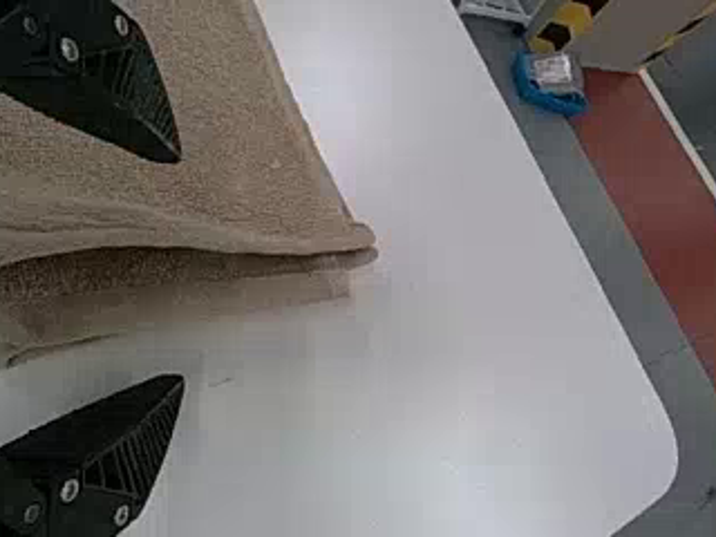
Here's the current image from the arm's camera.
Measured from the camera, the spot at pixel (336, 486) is 21.4cm away.
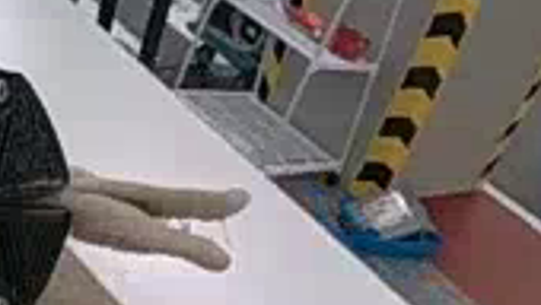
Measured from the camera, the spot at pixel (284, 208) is 53.1cm away.
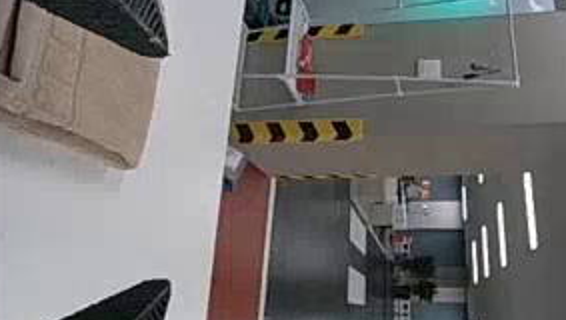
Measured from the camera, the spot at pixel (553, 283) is 495.4cm away.
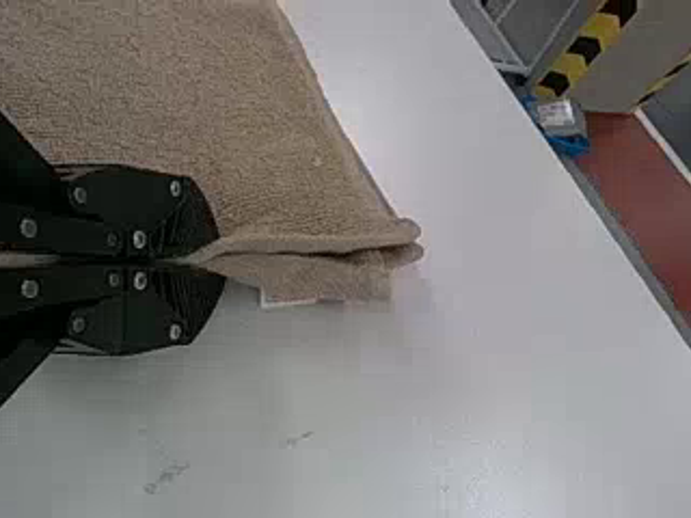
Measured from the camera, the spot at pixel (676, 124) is 272.0cm away.
